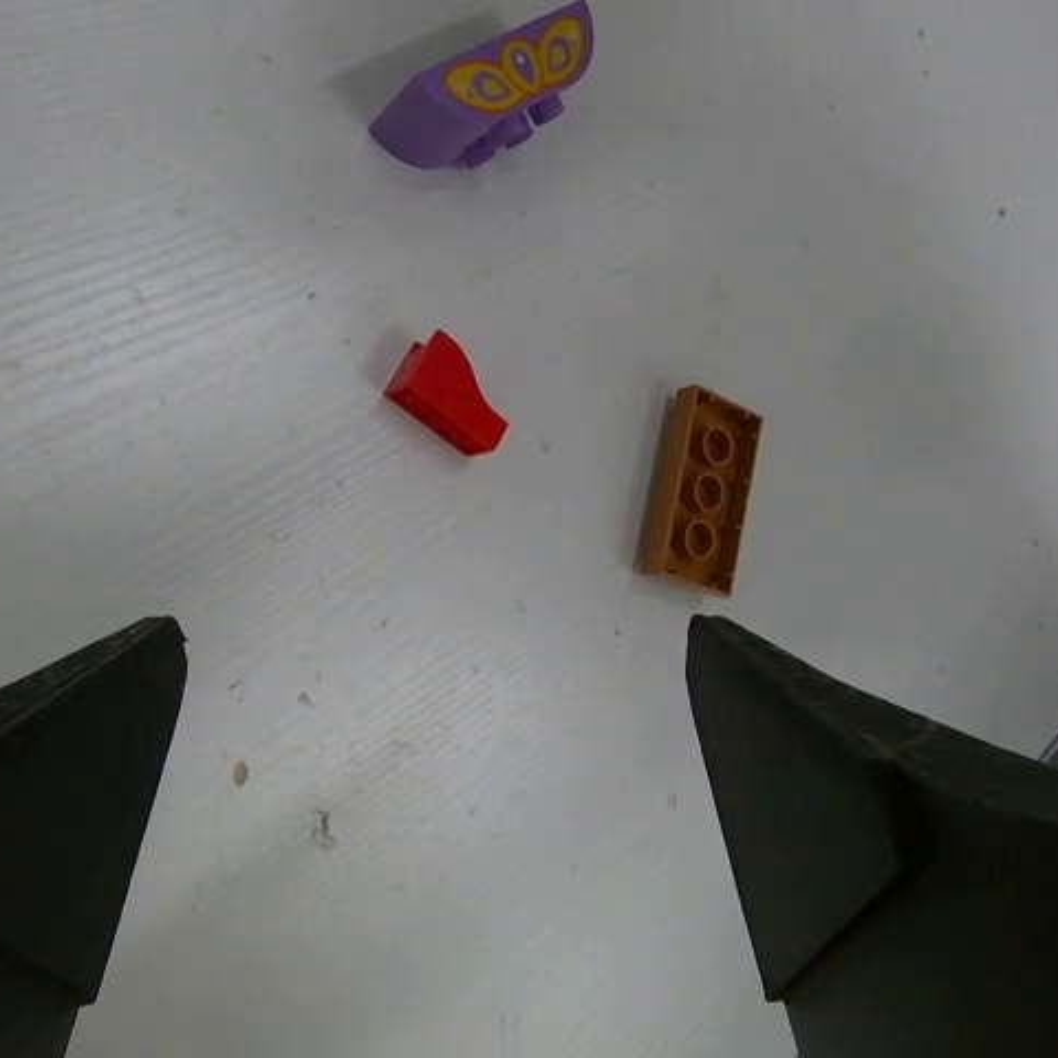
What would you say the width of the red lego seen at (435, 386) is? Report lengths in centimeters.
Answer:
1.9 centimetres
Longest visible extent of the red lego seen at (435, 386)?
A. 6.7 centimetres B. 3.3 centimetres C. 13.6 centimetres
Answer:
B. 3.3 centimetres
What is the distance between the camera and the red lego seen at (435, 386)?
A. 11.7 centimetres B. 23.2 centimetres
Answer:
B. 23.2 centimetres
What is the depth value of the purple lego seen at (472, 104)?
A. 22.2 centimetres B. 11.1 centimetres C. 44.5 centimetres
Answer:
A. 22.2 centimetres
